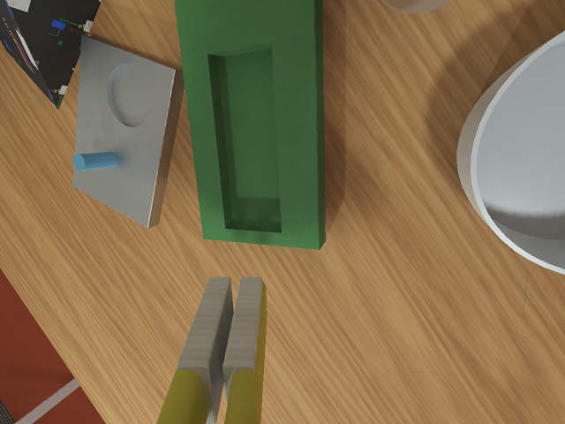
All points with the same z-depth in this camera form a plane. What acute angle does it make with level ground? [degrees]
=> 26°
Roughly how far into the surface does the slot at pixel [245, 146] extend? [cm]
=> 1 centimetre
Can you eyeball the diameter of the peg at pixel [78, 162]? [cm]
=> 1 centimetre
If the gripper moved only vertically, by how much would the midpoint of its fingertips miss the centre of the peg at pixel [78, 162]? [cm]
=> 14 centimetres
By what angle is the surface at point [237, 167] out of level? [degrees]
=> 0°
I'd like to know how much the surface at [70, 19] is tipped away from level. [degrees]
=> 90°
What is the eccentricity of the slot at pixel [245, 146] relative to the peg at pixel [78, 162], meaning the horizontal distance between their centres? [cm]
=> 11 centimetres
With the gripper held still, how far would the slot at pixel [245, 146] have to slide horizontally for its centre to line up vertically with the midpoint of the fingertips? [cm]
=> 6 centimetres
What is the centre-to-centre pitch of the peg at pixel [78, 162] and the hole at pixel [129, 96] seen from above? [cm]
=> 5 centimetres
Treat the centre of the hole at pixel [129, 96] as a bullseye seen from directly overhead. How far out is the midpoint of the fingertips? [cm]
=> 14 centimetres
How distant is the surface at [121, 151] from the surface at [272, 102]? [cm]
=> 11 centimetres
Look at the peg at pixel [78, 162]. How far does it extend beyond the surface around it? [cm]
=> 2 centimetres
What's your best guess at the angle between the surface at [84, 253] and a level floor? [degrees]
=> 0°
